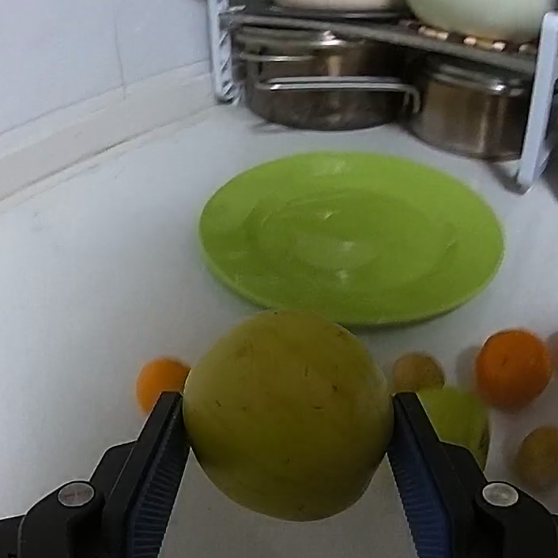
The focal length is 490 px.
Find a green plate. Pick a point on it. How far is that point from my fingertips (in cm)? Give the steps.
Where the fingertips would meet: at (286, 405), depth ≈ 13.1 cm
Green plate: at (360, 239), depth ≈ 35.0 cm
Forward = object depth - fingertip depth = 35.0 - 13.1 = 21.9 cm
Right of the fingertips ≈ 5.3 cm
Down from the fingertips ≈ -6.3 cm
Distance = √(forward² + right² + down²) = √(21.9² + 5.3² + (-6.3)²) = 23.4 cm
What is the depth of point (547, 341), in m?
0.268
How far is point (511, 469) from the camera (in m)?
0.204
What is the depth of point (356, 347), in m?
0.108
